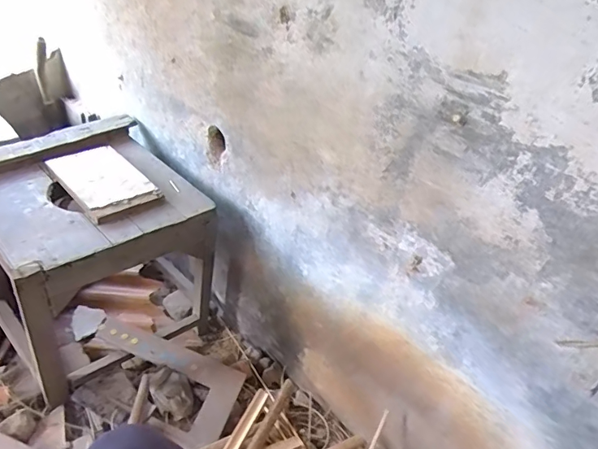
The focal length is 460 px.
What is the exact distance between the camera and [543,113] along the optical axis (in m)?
0.555

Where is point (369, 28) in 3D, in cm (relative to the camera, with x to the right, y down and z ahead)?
(9.9, -27.7, 66.2)

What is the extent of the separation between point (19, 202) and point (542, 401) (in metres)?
1.003

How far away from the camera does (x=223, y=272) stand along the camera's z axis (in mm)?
1193

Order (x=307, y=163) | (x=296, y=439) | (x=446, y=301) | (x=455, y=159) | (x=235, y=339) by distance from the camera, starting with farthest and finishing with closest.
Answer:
(x=235, y=339)
(x=296, y=439)
(x=307, y=163)
(x=446, y=301)
(x=455, y=159)

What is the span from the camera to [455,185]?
0.670 metres

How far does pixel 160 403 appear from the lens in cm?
101.7

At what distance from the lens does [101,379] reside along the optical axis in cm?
104.5

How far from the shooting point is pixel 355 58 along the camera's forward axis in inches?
27.35

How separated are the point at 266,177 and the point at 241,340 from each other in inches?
19.54

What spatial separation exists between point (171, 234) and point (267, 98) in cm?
33.0

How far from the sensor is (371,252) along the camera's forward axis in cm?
81.9

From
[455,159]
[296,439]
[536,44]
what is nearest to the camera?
[536,44]

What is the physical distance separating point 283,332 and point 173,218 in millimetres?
387

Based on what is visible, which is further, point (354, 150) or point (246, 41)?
point (246, 41)

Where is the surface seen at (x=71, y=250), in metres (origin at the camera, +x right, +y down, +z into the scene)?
(-0.423, 0.047, 0.835)

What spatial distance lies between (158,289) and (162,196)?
0.433 metres

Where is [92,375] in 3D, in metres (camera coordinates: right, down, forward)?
(-0.476, 0.347, 1.038)

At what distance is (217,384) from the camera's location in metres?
1.060

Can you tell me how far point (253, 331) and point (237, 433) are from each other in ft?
0.919

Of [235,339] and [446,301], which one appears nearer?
[446,301]

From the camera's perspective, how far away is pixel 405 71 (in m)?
0.647

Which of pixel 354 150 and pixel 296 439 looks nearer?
pixel 354 150
